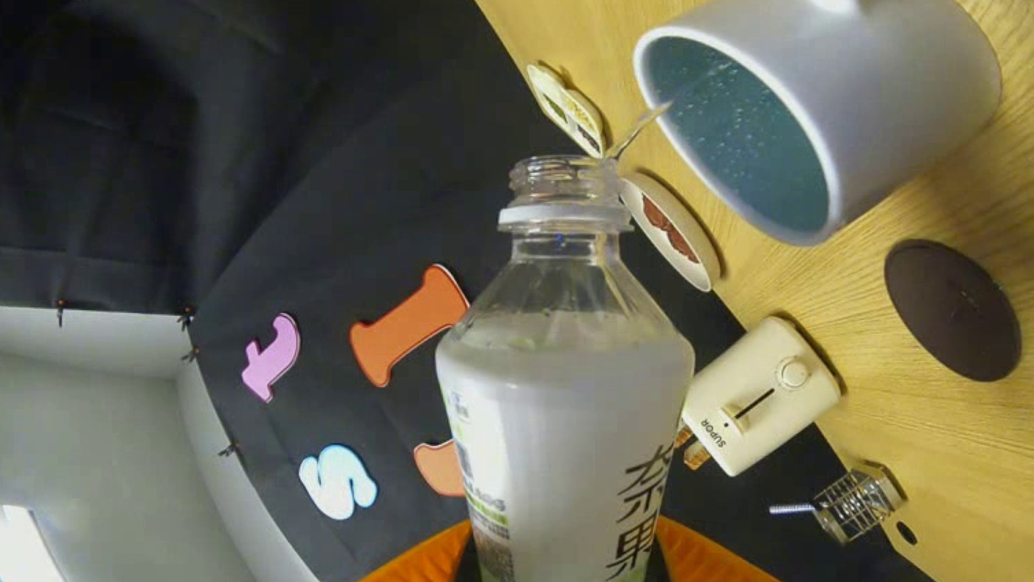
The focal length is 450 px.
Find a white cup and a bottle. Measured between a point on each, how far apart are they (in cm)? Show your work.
White cup: at (828, 76), depth: about 6.8 cm
Bottle: at (567, 354), depth: about 8.4 cm
Offset across the image: about 8.7 cm
Depth offset = 8.4 - 6.8 = 1.6 cm
Distance = sqrt(offset across the image^2 + depth offset^2) = sqrt(8.7^2 + 1.6^2) = 8.8 cm
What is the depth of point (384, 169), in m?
0.938
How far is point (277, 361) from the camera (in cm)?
101.2
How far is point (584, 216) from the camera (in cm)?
9.3
